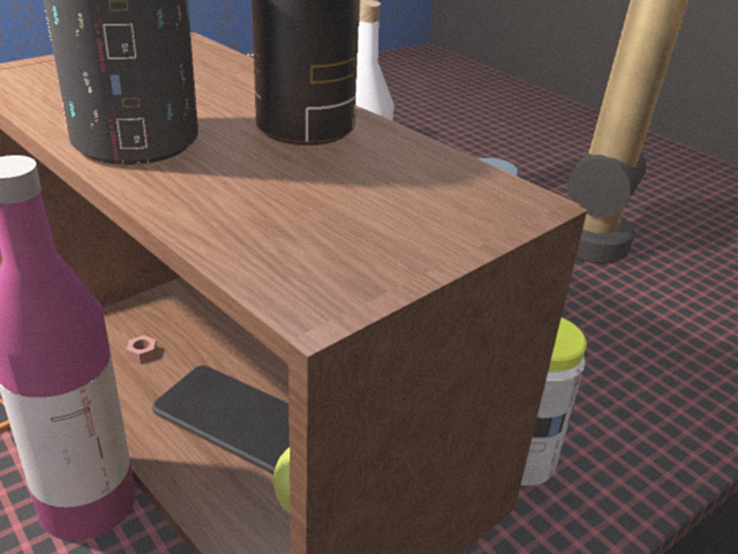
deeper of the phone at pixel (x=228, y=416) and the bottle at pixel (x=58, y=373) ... the phone
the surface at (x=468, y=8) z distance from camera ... 162 cm
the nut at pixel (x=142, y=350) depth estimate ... 73 cm
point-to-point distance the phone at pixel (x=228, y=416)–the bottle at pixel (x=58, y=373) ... 21 cm
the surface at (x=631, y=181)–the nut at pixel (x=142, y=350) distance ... 59 cm
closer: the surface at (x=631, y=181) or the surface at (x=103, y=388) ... the surface at (x=103, y=388)
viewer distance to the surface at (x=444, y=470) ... 50 cm
